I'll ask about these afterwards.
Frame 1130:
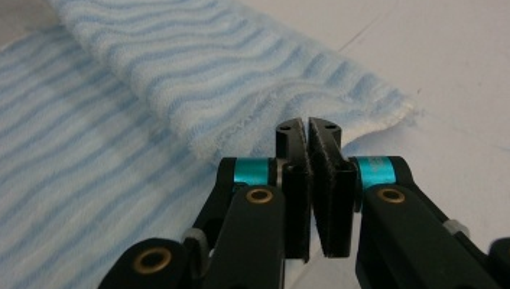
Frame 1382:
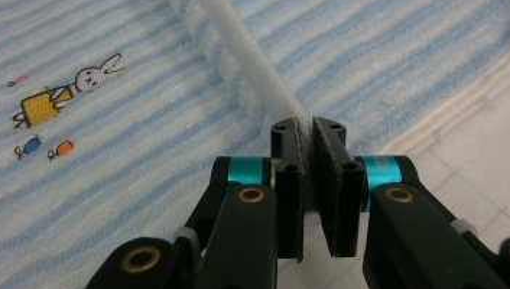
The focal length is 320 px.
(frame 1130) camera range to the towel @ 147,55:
197 mm.
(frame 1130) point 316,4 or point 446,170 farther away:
Point 316,4.
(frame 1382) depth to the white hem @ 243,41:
146 mm.
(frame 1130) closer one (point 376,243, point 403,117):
Point 376,243.
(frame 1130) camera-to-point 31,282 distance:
145 mm.
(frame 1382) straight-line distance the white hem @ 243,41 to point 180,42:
47 mm.
